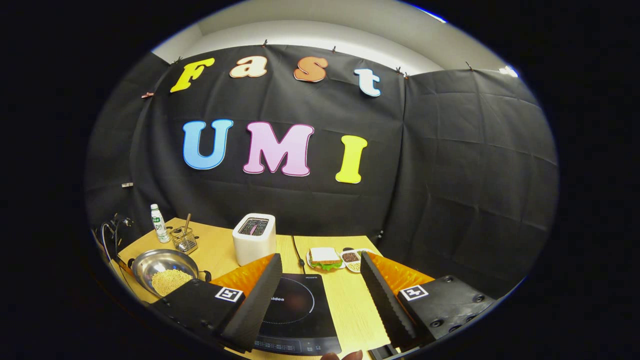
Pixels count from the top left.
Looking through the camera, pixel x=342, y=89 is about 35 inches away.
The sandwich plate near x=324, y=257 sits 21 inches from the camera.
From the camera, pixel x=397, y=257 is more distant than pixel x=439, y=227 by 8 inches.
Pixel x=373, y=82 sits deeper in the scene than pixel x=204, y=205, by 6 inches.
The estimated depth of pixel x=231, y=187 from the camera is 32 inches.
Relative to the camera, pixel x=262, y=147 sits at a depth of 33 inches.
